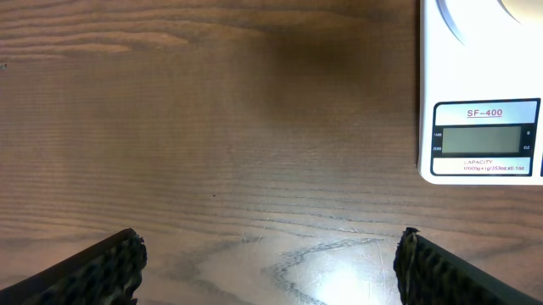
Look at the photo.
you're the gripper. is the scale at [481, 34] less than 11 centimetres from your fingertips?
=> no
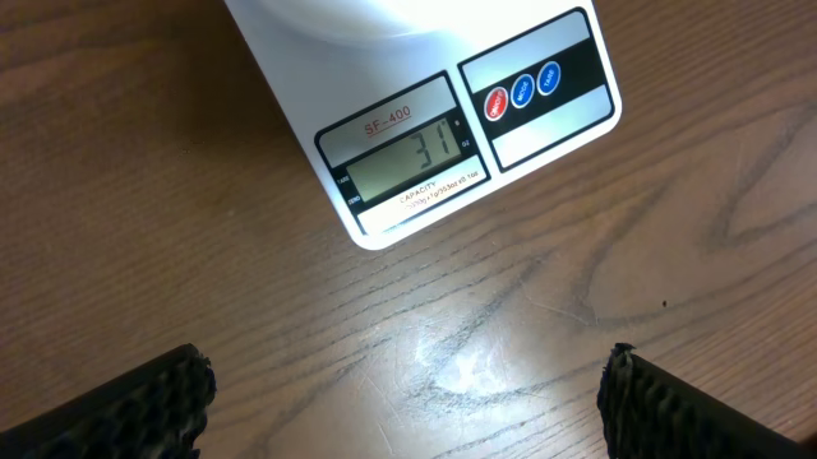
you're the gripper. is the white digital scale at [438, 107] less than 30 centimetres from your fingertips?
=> yes
